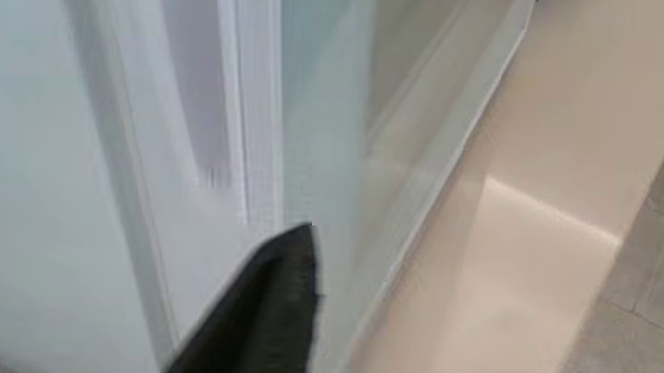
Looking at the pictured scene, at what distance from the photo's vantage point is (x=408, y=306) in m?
0.41

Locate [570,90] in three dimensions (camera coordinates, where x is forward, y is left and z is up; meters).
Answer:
(0.563, -0.177, 0.073)

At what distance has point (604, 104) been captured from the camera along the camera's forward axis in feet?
1.82

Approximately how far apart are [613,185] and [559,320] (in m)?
0.13

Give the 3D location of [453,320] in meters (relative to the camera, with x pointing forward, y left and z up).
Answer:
(0.407, -0.065, -0.072)

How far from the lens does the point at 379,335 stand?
39.8 cm

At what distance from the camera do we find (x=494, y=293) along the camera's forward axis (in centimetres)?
42.2

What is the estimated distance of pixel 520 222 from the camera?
1.517 ft

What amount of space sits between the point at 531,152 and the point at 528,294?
0.12 m

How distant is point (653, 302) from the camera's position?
5.032 ft

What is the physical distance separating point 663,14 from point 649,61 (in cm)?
8.0

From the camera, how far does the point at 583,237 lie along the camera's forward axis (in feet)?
1.50

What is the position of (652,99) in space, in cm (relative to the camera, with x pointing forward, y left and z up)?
(56.4, -24.3, 6.8)

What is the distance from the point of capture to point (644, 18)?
0.65 m

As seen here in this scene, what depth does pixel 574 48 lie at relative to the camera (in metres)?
0.60
